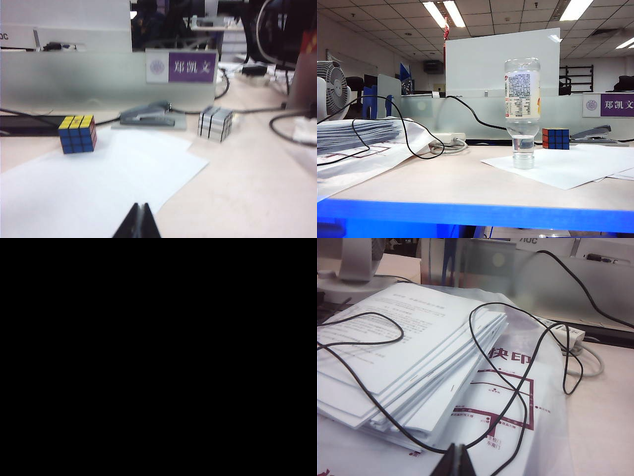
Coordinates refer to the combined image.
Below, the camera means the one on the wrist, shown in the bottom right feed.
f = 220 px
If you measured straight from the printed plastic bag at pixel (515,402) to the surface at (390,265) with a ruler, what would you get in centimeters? 89.1
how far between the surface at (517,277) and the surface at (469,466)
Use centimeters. 62.1
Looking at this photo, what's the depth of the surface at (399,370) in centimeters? 24.1
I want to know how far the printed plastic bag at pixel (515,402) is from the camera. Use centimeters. 29.2
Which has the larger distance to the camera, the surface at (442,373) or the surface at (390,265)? surface at (390,265)
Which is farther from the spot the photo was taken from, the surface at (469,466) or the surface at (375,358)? surface at (375,358)
